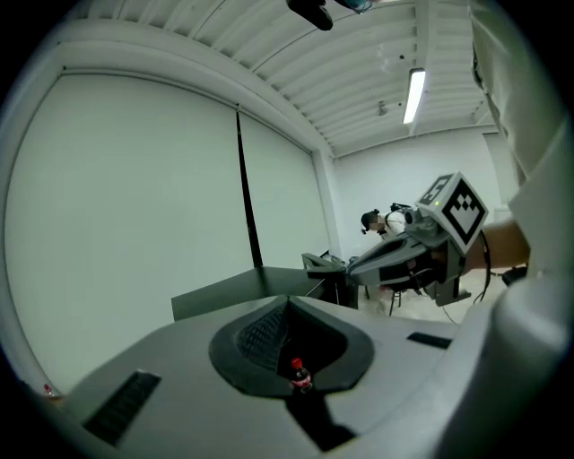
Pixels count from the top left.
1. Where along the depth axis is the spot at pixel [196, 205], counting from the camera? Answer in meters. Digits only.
0.846
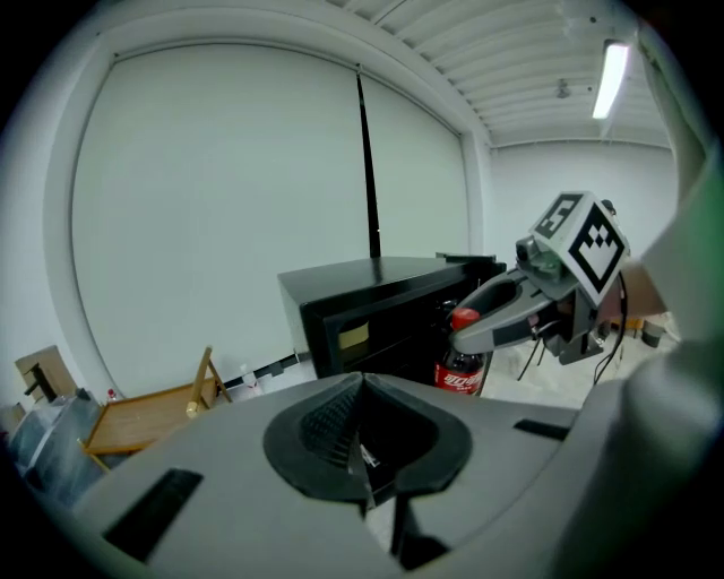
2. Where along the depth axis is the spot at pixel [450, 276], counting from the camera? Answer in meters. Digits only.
0.288
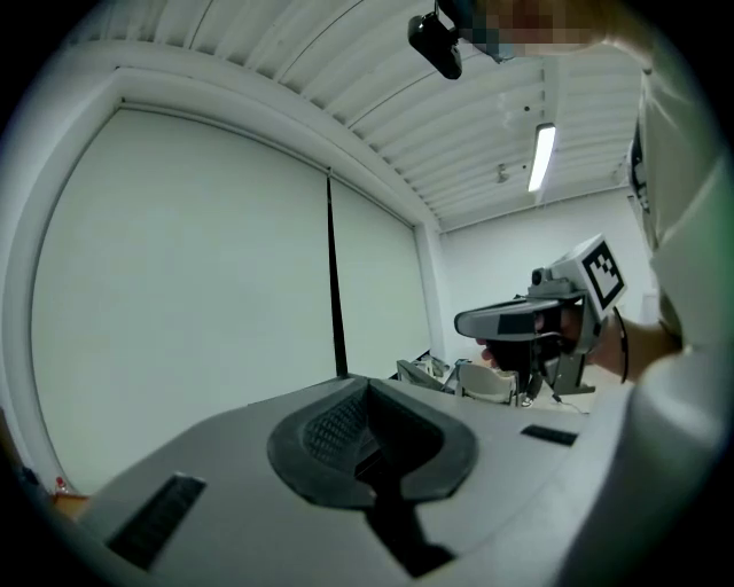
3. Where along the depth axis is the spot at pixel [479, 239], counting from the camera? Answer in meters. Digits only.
2.989
